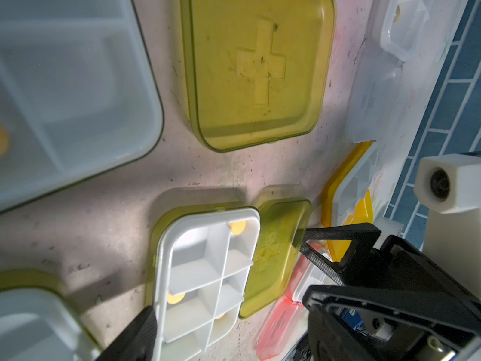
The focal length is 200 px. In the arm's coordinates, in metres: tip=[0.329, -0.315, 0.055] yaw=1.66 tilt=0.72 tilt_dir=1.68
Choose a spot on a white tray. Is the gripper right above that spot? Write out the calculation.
White tray: pixel (206, 274)
Where the gripper would land: (205, 278)
Gap right in the image ≈ 0.002 m
Gap up in the image ≈ 0.000 m
Image right, in the arm's axes = (cos(yaw), sin(yaw)) = (cos(1.66), sin(1.66)) = (-0.089, 0.996)
Image up, in the arm's axes = (-sin(yaw), cos(yaw)) = (-0.996, -0.089)
Move = gap right * image right + gap up * image up = 0.002 * (-0.089, 0.996) + 0.000 * (-0.996, -0.089) = (0.000, 0.002) m
Target = tip + move = (0.329, -0.315) + (0.000, 0.002) = (0.329, -0.313) m
Distance to move = sqrt(0.000^2 + 0.002^2) = 0.002 m
Lined up (within 0.02 m)? 0.002 < 0.02, so yes
